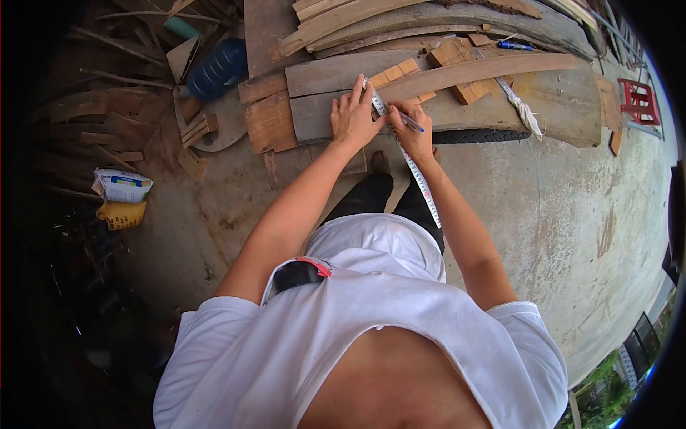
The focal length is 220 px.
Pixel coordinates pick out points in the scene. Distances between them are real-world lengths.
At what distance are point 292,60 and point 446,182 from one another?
1.666 ft

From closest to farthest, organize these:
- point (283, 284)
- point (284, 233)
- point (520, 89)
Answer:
1. point (283, 284)
2. point (284, 233)
3. point (520, 89)

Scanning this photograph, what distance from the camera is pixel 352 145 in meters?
0.370

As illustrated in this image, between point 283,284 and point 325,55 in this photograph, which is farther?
point 325,55

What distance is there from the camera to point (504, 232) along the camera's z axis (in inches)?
45.61

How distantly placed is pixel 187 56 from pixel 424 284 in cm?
158.0

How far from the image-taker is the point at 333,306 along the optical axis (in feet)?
0.567

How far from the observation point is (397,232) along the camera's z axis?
0.370 metres

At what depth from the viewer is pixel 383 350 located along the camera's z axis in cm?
16.5

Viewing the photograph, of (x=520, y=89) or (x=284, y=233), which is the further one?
(x=520, y=89)

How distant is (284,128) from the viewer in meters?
0.542

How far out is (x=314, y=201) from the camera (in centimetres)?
31.3

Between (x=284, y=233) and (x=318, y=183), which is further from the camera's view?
(x=318, y=183)

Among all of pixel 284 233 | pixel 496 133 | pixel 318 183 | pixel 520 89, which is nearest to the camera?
pixel 284 233

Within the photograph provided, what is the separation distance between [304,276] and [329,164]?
0.674 feet

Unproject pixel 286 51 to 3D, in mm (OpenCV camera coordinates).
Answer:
(-155, -401, 409)

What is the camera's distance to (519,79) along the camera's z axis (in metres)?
0.367

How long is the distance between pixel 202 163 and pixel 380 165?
4.205 feet

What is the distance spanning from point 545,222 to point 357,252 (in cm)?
150.4

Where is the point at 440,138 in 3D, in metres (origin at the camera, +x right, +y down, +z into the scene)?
(0.286, -0.245, 0.619)

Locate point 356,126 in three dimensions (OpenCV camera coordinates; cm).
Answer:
(1.2, -16.6, 38.0)

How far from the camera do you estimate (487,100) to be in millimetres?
418

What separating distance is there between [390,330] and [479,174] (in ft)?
3.863
